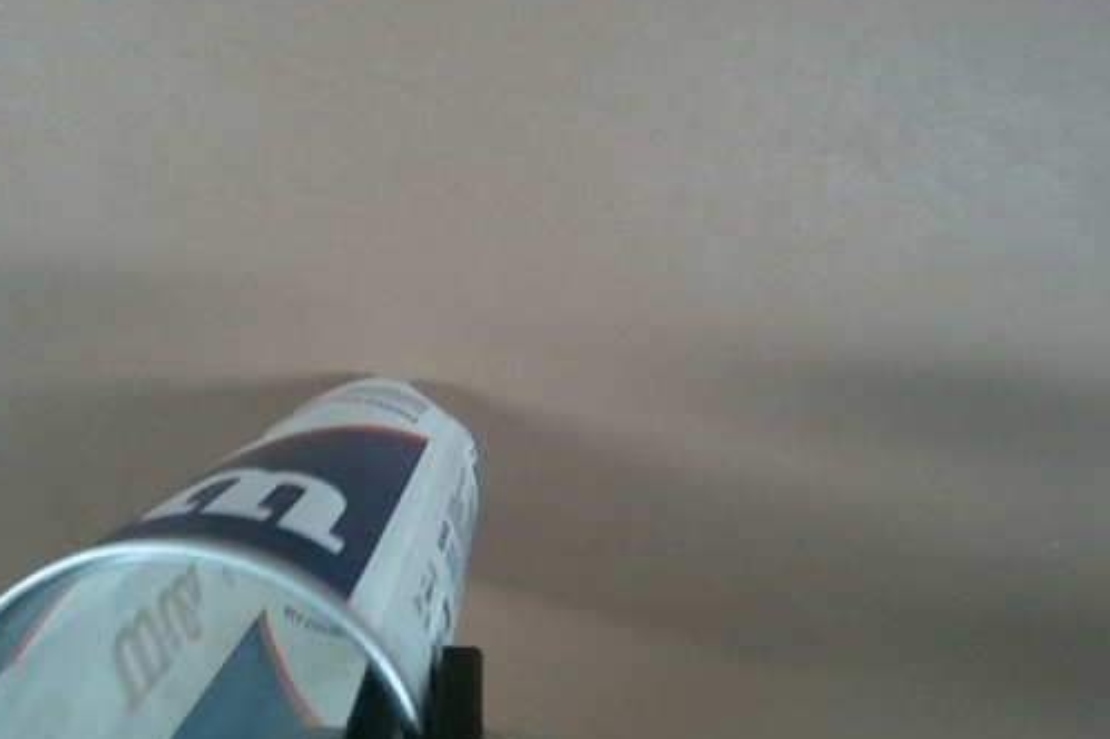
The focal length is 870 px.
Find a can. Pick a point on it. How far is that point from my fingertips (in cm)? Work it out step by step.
Where the fingertips would meet: pixel (424, 731), depth: about 16.4 cm
Can: pixel (228, 628), depth: about 19.2 cm
Ahead = object depth - fingertip depth = 19.2 - 16.4 = 2.8 cm
Right of the fingertips: about -4.6 cm
Down from the fingertips: about -1.3 cm
Straight-line distance = sqrt(ahead^2 + right^2 + down^2) = sqrt(2.8^2 + (-4.6)^2 + (-1.3)^2) = 5.5 cm
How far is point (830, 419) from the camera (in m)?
0.339
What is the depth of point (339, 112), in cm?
31.1
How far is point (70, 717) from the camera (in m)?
0.156
